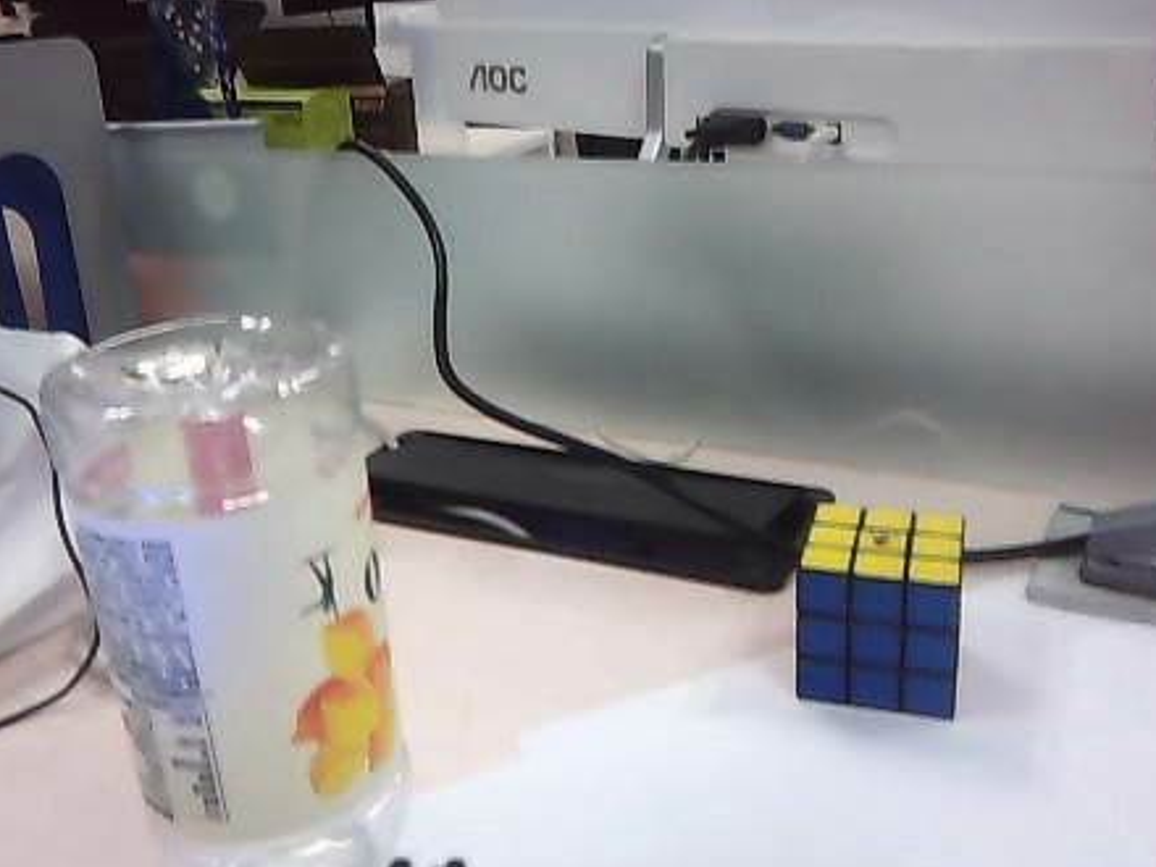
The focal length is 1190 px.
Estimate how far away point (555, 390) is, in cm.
72.8
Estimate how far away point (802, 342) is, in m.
0.648
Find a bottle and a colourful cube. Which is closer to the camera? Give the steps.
Bottle: at (200, 434), depth: about 23.7 cm
Colourful cube: at (878, 587), depth: about 43.1 cm
Compare the depths: 23.7 < 43.1
Closer: bottle
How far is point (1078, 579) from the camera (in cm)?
52.3
